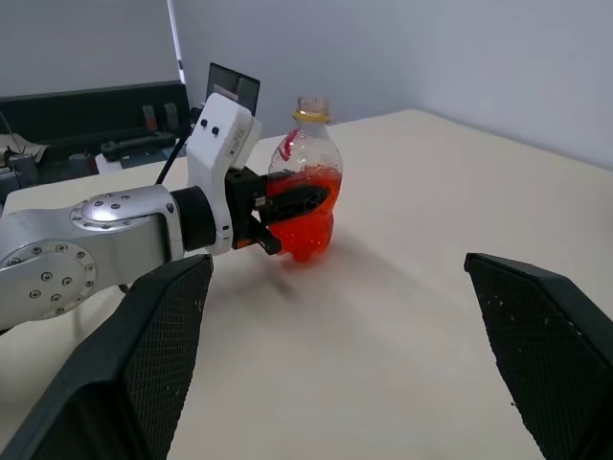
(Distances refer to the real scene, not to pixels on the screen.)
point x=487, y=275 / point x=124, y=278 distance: 23.0 cm
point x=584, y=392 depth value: 6.1 cm
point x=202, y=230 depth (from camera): 27.2 cm
